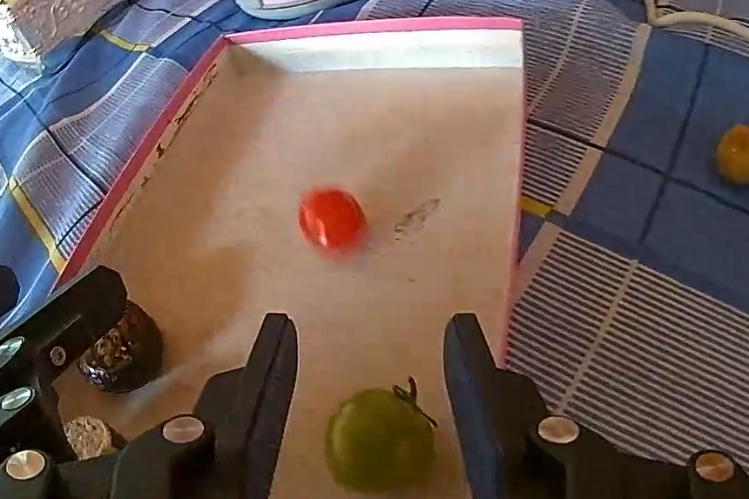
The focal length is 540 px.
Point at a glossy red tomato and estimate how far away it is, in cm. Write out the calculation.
Pixel: (329, 215)
Edges: (298, 219), (365, 219)
Size in pixels = 365 - 298 = 67 px
Actual size: about 2.8 cm
Depth = focal length * actual size / size in pixels = 540 * 2.8 / 67 = 22.6 cm
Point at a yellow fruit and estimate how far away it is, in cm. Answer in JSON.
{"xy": [740, 156], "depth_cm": 19.8}
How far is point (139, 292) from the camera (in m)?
0.231
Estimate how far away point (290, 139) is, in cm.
28.0
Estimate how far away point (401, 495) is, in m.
0.153
